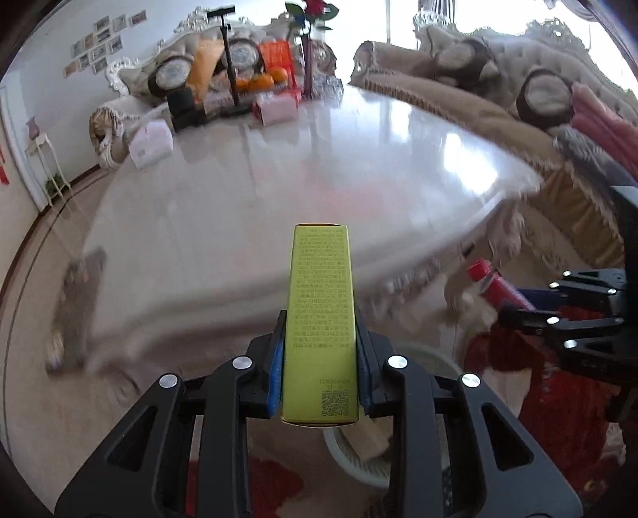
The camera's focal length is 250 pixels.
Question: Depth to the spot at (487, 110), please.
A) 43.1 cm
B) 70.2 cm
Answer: B

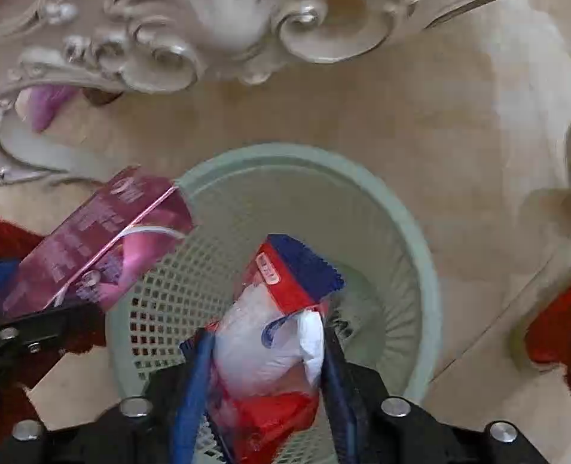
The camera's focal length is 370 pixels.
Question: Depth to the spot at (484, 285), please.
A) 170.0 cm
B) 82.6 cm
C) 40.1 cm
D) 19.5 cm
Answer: C

